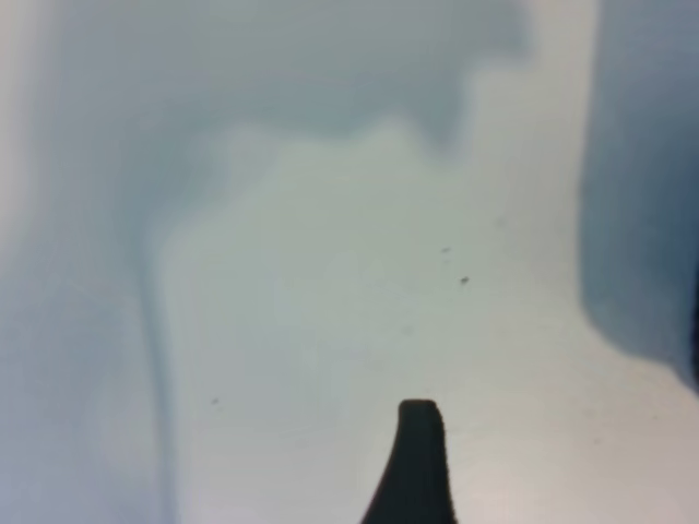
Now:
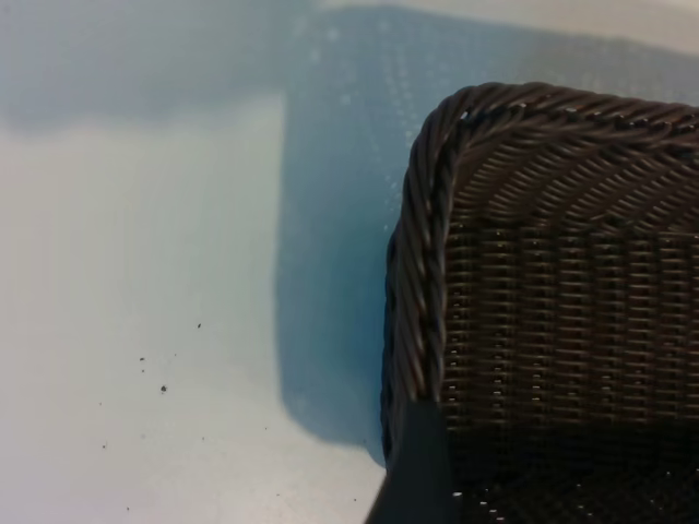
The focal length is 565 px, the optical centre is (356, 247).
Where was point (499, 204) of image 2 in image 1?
out of view
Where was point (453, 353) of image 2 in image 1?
out of view
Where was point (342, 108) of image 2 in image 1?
out of view
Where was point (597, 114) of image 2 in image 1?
out of view
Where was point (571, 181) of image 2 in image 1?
out of view
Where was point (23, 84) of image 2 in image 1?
out of view
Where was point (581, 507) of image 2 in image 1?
out of view
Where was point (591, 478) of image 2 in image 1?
out of view
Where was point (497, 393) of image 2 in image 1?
out of view
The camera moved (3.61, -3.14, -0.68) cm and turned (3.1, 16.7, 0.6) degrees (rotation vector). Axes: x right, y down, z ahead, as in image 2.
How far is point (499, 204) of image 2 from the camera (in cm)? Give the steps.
In image 1: out of view, so can't triangulate
Depth by eye ~ 28.9 cm
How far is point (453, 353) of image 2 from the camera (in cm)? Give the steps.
In image 1: out of view, so can't triangulate
Depth by eye ~ 29.8 cm
